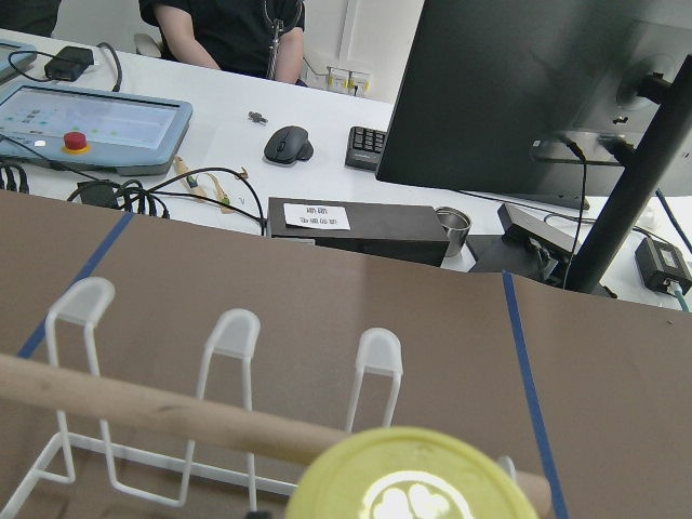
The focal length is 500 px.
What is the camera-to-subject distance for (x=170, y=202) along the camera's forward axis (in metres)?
0.71

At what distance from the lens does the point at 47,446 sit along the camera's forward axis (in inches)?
12.16

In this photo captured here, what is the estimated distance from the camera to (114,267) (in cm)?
45.1

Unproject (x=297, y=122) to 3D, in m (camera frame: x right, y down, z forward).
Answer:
(-0.096, -0.262, 0.969)

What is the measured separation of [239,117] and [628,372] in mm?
767

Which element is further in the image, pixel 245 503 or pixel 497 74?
pixel 497 74

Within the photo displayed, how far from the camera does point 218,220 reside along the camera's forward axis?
70.0 cm

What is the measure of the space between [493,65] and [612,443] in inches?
14.25

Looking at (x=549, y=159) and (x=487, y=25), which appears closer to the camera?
(x=487, y=25)

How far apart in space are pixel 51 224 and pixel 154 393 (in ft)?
1.22

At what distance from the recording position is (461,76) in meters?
0.50

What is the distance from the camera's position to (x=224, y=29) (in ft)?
5.07

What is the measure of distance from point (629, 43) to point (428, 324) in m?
0.35

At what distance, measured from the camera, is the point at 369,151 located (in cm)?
89.5

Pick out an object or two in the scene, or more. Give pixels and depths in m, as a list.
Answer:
- wooden dowel (162, 410): 0.178 m

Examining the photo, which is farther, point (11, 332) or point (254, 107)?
point (254, 107)

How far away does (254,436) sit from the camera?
17.7cm

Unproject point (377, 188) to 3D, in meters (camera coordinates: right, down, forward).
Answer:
(0.051, -0.116, 0.835)
